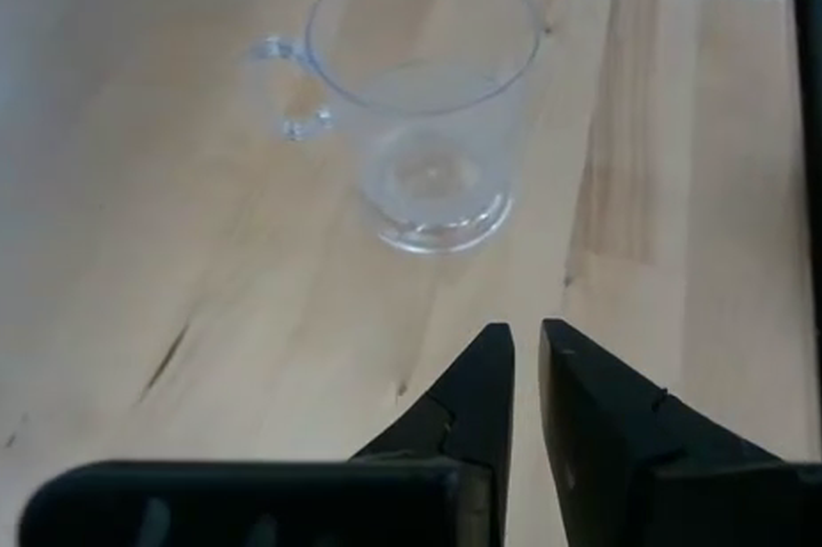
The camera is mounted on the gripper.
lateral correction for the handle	Left.
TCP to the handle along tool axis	22 cm.
